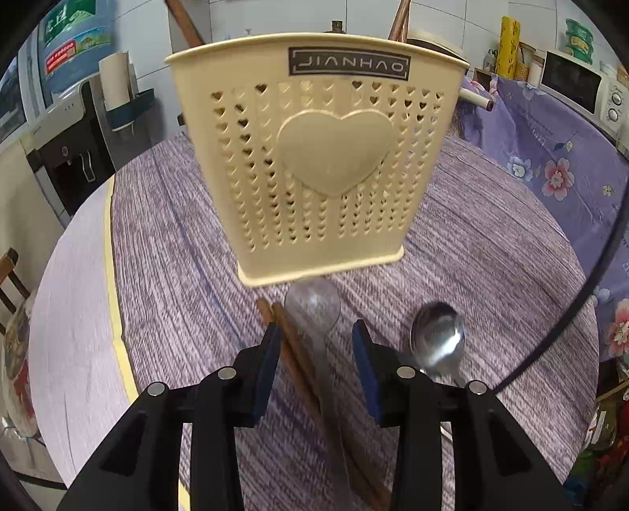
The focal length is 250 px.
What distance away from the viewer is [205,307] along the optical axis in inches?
6.33

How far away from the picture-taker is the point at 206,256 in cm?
19.2

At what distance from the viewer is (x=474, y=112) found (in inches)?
21.09

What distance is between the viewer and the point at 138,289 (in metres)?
0.168

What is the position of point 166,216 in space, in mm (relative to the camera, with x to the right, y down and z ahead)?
(-160, -44, 229)

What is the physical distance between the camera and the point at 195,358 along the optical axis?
135 mm

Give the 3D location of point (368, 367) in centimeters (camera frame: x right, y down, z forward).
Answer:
(2.0, 4.1, 8.1)

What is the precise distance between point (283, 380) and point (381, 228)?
115 mm

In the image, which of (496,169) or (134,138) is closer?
(496,169)

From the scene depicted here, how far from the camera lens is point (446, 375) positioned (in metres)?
0.126

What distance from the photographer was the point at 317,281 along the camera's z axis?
0.579ft

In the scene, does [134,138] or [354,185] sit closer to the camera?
[354,185]

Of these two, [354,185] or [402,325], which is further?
[402,325]

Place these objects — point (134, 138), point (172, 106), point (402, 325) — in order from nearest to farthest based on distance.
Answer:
point (402, 325)
point (134, 138)
point (172, 106)

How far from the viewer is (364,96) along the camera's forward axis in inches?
3.45

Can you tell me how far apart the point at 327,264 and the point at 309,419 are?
0.106 m

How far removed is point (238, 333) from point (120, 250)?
0.568 feet

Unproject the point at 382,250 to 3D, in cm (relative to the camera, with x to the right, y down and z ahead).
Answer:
(5.1, -0.4, 17.8)

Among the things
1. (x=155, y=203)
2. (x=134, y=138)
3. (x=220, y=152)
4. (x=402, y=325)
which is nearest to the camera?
(x=220, y=152)

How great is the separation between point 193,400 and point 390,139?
13.7 cm

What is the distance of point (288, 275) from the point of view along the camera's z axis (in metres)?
0.174

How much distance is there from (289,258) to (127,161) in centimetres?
75.7
